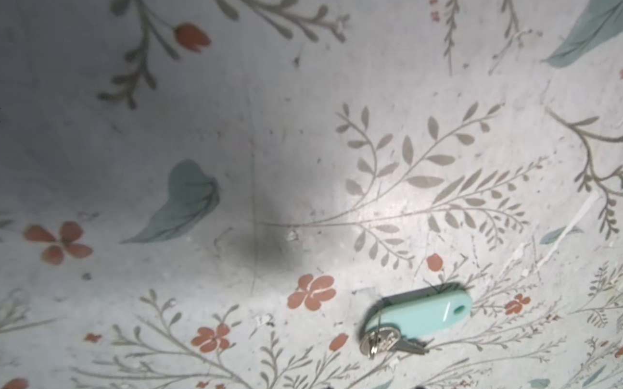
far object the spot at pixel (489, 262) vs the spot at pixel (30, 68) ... The spot at pixel (489, 262)
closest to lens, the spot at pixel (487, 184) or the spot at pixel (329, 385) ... The spot at pixel (487, 184)
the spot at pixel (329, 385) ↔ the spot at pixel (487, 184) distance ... 10.5 cm
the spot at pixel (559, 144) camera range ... 10.4 cm
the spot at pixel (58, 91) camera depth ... 7.9 cm
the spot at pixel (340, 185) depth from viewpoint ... 9.8 cm
